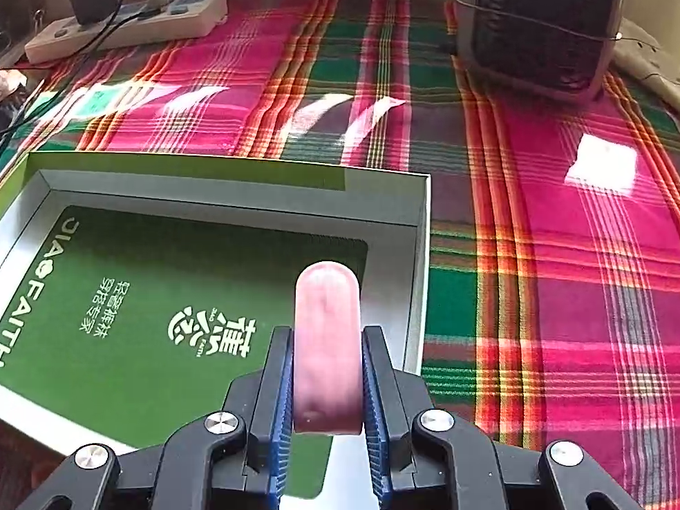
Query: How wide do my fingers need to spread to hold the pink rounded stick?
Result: Around 0.7 inches
